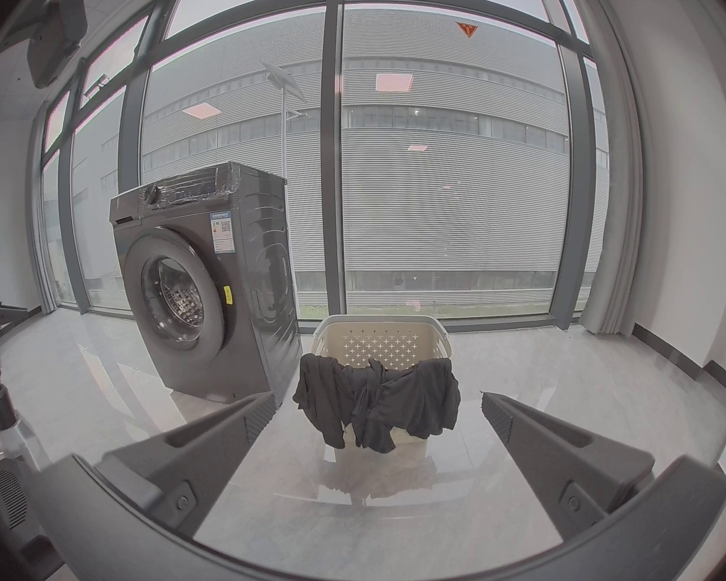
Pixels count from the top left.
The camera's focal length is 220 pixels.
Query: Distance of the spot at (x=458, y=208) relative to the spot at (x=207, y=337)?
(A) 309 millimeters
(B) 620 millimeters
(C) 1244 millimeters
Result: (C) 1244 millimeters
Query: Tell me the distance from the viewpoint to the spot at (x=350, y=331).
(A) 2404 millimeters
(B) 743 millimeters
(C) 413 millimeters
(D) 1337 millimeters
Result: (B) 743 millimeters
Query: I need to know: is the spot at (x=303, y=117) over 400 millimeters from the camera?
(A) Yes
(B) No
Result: (A) Yes
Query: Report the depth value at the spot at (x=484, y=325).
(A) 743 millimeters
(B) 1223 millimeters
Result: (B) 1223 millimeters
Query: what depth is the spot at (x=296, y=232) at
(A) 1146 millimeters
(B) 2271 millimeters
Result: (A) 1146 millimeters
